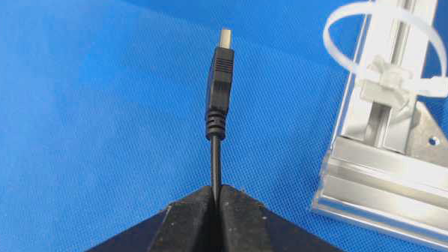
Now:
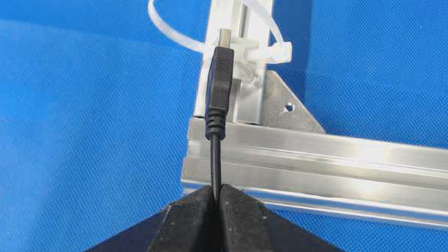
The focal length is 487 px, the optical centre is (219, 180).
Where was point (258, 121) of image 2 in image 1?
[402, 150]
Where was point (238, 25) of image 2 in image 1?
[392, 52]
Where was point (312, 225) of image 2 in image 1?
out of view
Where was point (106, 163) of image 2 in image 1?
[238, 165]
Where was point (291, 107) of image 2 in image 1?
[434, 141]
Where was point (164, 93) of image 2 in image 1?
[301, 106]
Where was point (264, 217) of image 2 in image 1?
on the gripper
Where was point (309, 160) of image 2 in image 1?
out of view
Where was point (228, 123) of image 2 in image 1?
[372, 148]
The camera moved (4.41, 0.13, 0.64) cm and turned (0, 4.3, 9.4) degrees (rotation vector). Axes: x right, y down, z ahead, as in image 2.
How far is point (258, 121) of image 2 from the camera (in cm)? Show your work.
Same point in image 1: (402, 150)
Lens distortion: small
Without the rotation = (402, 150) rotated by (0, -4.3, -9.4) degrees = (354, 125)
Disparity in x = 354 - 258 = 96 px
Pixels from centre = 354 - 219 = 135 px
Depth = (focal length * move right - pixels from centre * move ahead) / disparity = (487 * 4.41 - 135 * 0.64) / 96 = (2147.67 - 86.4) / 96 = 2061.27 / 96 = 21.5 cm
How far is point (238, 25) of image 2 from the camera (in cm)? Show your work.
Same point in image 1: (392, 52)
Lens distortion: small
Without the rotation = (392, 52) rotated by (0, -4.3, -9.4) degrees = (330, 32)
Disparity in x = 330 - 238 = 92 px
Pixels from centre = 330 - 219 = 111 px
Depth = (focal length * move right - pixels from centre * move ahead) / disparity = (487 * 4.41 - 111 * 0.64) / 92 = (2147.67 - 71.04) / 92 = 2076.63 / 92 = 22.6 cm
